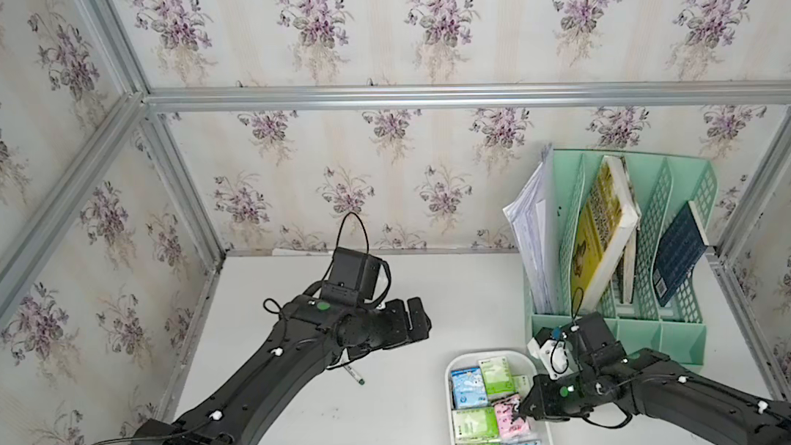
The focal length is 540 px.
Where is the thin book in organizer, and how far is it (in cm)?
(630, 255), 102.8 cm
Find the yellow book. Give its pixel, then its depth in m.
(615, 211), 0.930 m
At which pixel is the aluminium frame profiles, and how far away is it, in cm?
(97, 163), 81.0 cm
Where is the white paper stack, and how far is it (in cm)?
(531, 212), 89.3 cm
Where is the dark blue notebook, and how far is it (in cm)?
(685, 242), 105.4 cm
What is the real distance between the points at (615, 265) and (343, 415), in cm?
57.0
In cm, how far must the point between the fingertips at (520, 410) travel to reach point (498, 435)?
5.5
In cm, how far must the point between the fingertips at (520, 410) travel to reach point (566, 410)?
11.4
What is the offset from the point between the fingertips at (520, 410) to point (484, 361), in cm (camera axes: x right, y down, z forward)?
-5.6, -7.3, 7.1
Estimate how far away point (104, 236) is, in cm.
89.3
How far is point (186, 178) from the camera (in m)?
1.093
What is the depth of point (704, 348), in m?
0.991
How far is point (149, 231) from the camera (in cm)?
102.4
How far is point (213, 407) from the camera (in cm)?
48.8
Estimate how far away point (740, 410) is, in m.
0.525
